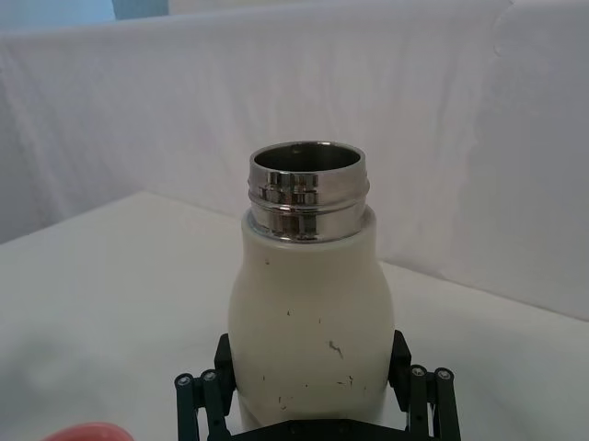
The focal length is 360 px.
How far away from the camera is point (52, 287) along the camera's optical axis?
1.478 feet

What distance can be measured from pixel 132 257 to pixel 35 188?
1.973 feet

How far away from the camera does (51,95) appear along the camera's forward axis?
2.500ft

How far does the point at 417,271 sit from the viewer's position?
1.481 feet

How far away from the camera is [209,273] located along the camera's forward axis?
1.536 ft

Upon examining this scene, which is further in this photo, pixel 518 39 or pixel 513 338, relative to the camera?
pixel 513 338

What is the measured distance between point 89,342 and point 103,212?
0.36 metres

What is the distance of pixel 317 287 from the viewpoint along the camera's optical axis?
4.88 inches

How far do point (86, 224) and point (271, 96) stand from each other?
40.0cm

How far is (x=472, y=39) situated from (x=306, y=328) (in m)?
0.32

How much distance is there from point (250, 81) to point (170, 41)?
5.99 inches

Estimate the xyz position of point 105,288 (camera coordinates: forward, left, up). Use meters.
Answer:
(0.444, 0.237, -0.076)

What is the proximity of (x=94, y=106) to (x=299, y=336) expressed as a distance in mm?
737

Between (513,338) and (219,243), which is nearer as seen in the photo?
(513,338)

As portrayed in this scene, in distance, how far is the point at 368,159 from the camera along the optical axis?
1.385ft

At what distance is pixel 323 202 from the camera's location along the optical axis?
11.6 centimetres

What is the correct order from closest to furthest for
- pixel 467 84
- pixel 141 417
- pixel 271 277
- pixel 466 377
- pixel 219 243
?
pixel 271 277, pixel 141 417, pixel 466 377, pixel 467 84, pixel 219 243

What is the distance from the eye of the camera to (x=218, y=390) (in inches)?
5.67

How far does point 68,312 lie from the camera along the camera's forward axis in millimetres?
404

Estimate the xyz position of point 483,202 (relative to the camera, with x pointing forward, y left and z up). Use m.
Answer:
(0.370, -0.191, 0.024)

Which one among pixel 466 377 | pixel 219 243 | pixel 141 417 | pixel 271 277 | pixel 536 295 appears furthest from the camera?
pixel 219 243

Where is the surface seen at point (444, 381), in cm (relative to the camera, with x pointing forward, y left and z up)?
(14.4, -5.9, -6.2)
